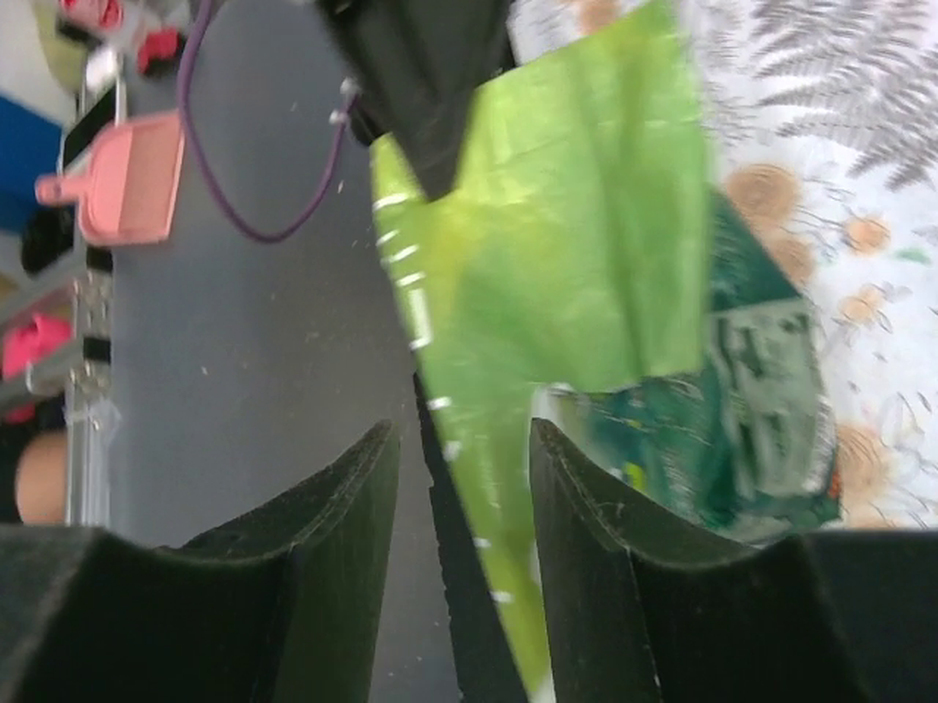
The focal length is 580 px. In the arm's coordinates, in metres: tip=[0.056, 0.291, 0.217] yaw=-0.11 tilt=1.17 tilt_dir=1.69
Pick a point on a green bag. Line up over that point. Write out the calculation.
Green bag: at (559, 270)
Going straight down, the gripper lands at: (640, 468)
Offset right in the picture: about 0.009 m (as if seen from straight overhead; perspective puts the point's pixel left of the landing spot)
Offset up in the picture: about 0.061 m
Picture right, in the arm's axes = (cos(yaw), sin(yaw)) = (cos(-0.11), sin(-0.11)) = (0.994, -0.110)
Picture up, in the arm's axes = (-sin(yaw), cos(yaw)) = (0.110, 0.994)
Move = offset right * picture right + offset up * picture up = 0.009 * (0.994, -0.110) + 0.061 * (0.110, 0.994) = (0.016, 0.060) m
New position = tip + move = (0.056, 0.291) + (0.016, 0.060) = (0.072, 0.351) m
Distance to move = sqrt(0.016^2 + 0.060^2) = 0.062 m
Lined up already (within 0.02 m)? 0.062 >= 0.02, so no
